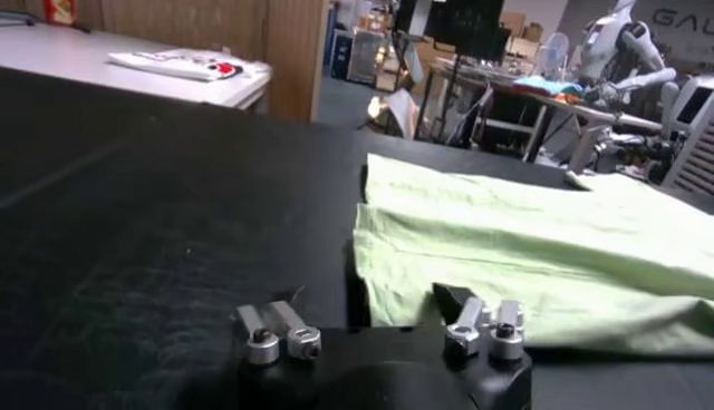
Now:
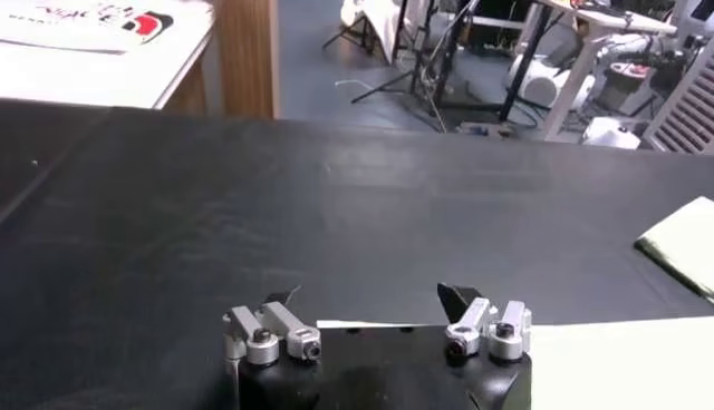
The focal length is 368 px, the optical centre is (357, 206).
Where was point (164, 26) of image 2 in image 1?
[236, 71]
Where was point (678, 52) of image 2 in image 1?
[665, 144]
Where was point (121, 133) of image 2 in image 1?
[208, 113]
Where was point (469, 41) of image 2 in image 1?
[482, 140]
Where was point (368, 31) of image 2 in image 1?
[391, 123]
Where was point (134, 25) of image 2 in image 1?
[216, 67]
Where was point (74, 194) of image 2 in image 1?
[178, 133]
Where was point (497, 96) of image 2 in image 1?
hidden
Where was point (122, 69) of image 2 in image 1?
[206, 89]
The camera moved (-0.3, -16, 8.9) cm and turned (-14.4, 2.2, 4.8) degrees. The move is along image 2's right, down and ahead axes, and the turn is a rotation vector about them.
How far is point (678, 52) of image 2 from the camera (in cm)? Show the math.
In image 1: (665, 144)
Lens distortion: small
Corrected for the turn = (665, 144) rotated by (14.4, -2.2, -4.8) degrees = (656, 19)
Disparity in y = 19 - 52 = -33 px
Pixels from centre = 19 - 206 = -187 px
Depth = (focal length × move down - pixels from centre × move ahead) / disparity = (368 × (-16) - (-187) × 8.9) / (-33) = (-5888 - (-1664.3)) / (-33) = -4223.7 / (-33) = 128.0 cm
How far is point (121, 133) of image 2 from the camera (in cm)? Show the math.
In image 1: (208, 113)
Lens distortion: small
Corrected for the turn = (208, 113) rotated by (14.4, -2.2, -4.8) degrees = (163, 19)
Disparity in y = 19 - 133 = -114 px
Pixels from centre = 19 - 206 = -187 px
Depth = (focal length × move down - pixels from centre × move ahead) / disparity = (368 × (-16) - (-187) × 8.9) / (-114) = (-5888 - (-1664.3)) / (-114) = -4223.7 / (-114) = 37.0 cm
